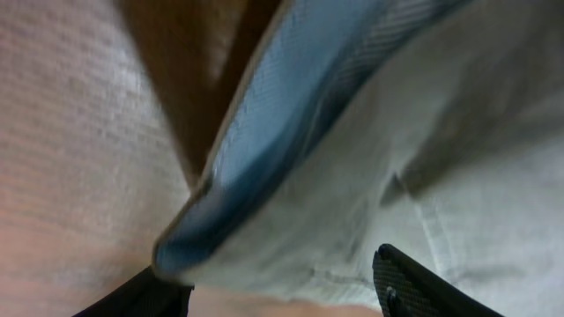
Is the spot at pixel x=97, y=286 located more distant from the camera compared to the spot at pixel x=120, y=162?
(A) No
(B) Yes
B
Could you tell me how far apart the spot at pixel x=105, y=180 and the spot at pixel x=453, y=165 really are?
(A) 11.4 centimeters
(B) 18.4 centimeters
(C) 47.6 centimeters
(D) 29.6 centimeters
A
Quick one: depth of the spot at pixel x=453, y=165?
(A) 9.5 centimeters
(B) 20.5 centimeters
A
